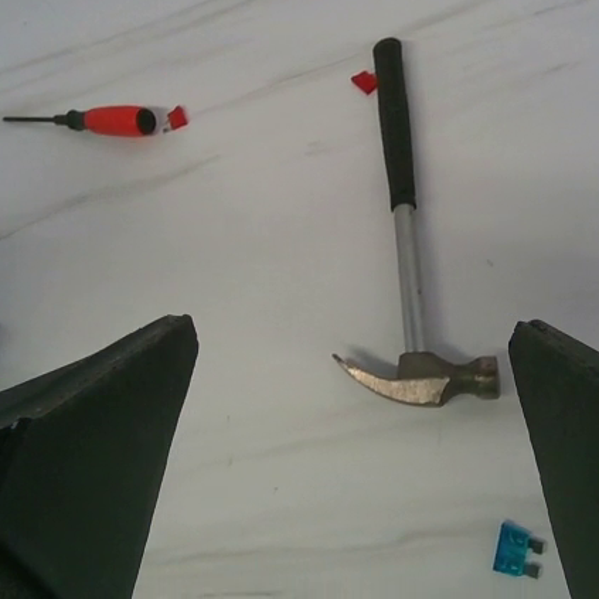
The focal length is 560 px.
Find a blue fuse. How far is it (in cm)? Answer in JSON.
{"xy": [516, 541], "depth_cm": 23.5}
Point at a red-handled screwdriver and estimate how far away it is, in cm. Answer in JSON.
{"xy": [109, 121], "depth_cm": 40.2}
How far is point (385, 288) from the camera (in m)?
0.305
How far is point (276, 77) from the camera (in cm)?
40.3
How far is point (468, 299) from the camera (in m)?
0.290
